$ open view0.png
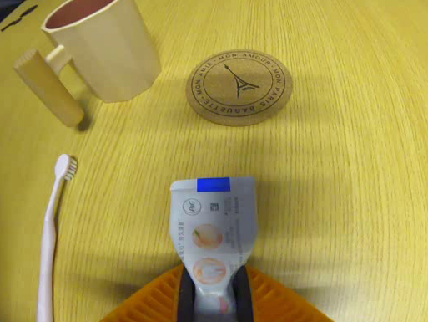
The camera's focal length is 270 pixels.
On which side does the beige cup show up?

left

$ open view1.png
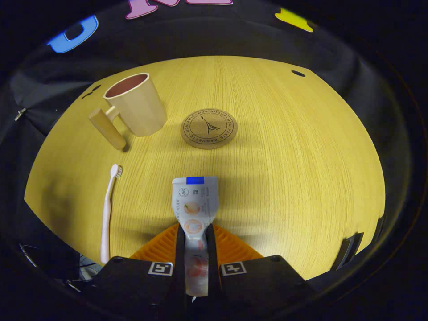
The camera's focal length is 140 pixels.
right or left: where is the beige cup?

left

